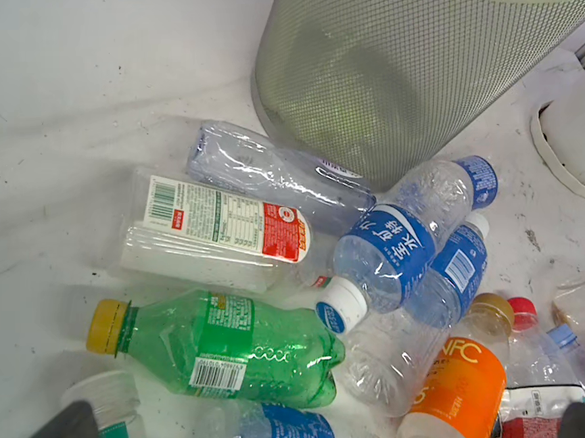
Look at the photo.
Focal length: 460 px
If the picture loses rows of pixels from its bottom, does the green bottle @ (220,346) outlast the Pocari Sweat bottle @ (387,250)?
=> no
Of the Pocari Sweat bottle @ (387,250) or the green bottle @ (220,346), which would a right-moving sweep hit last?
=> the Pocari Sweat bottle
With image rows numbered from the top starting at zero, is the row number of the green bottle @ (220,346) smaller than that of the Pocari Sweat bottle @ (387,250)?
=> no
